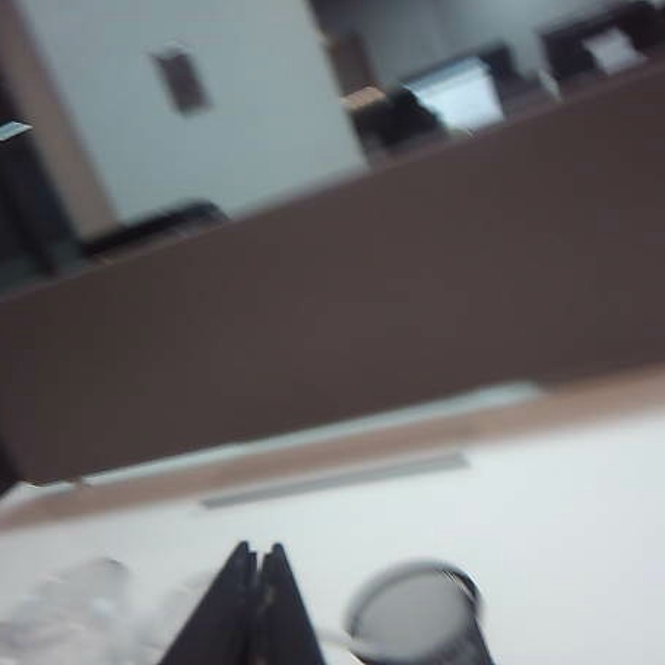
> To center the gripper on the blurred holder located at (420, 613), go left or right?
right
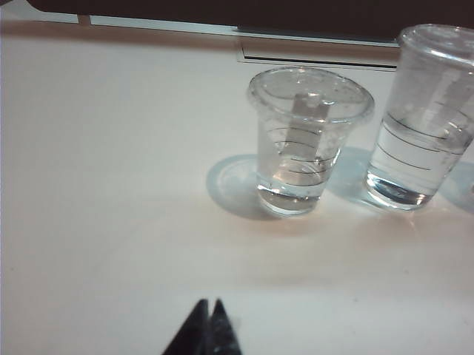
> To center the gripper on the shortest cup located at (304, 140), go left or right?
right
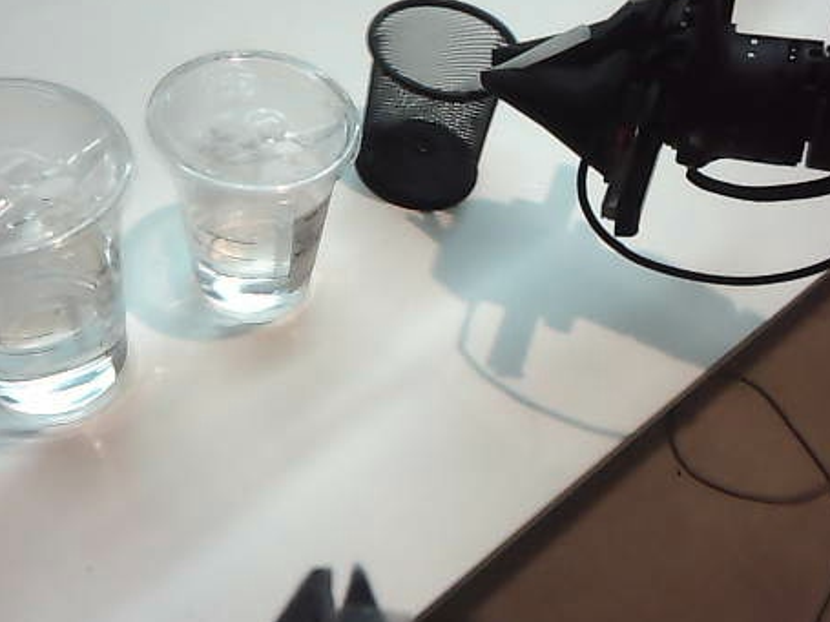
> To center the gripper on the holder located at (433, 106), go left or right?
right
